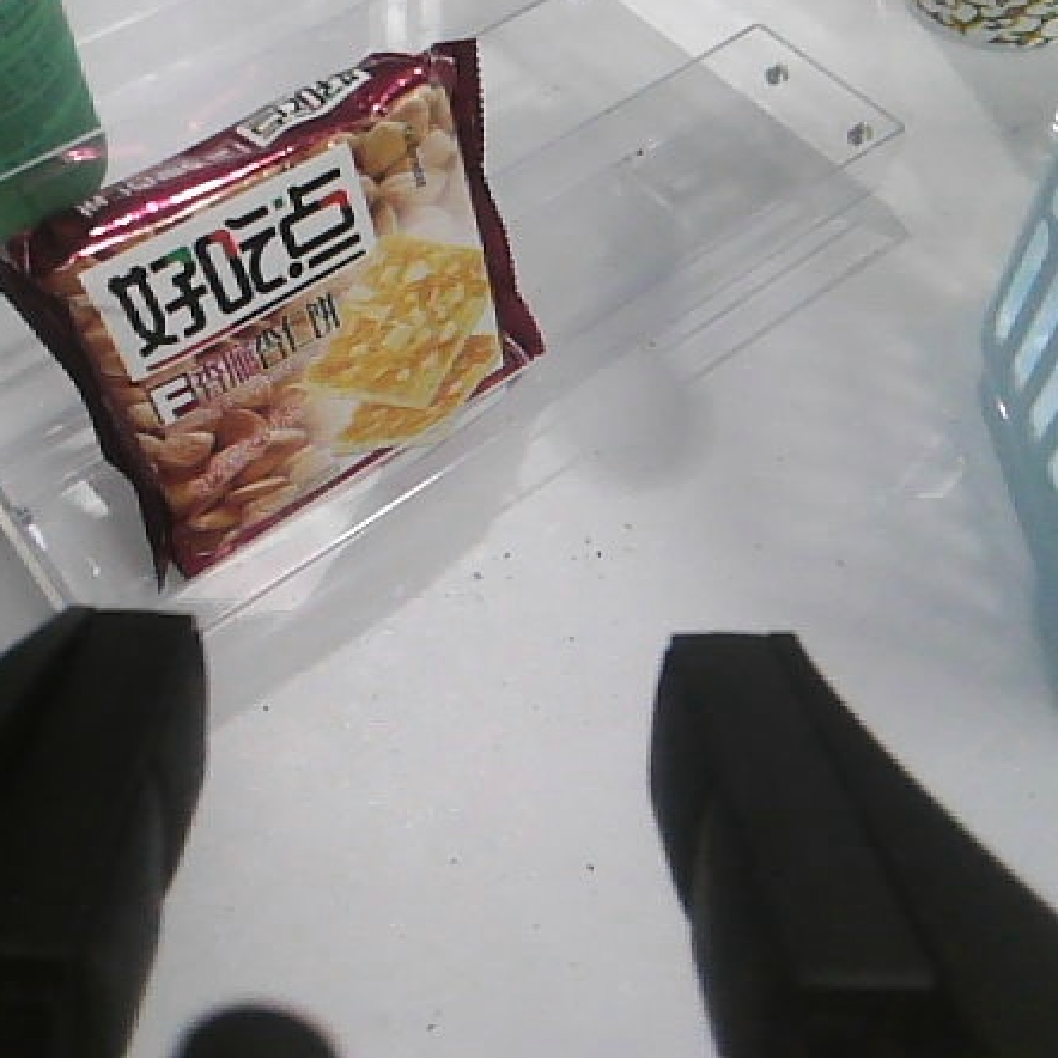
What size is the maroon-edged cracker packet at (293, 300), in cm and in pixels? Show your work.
True size ~ 13.5 cm
Endpoints: (90, 413), (488, 193)
Apparent size = sqrt((488 - 90)**2 + (413 - 193)**2) = 455 px
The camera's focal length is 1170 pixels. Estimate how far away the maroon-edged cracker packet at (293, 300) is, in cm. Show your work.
Distance from the camera = focal length * true size / apparent size = 1170 * 13.5 / 455 = 34.7 cm
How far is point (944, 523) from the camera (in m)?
0.390
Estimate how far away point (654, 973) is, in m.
0.317
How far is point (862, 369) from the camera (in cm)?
42.5
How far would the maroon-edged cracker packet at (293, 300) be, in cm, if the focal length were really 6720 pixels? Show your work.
Distance from the camera = focal length * true size / apparent size = 6720 * 13.5 / 455 = 199.4 cm
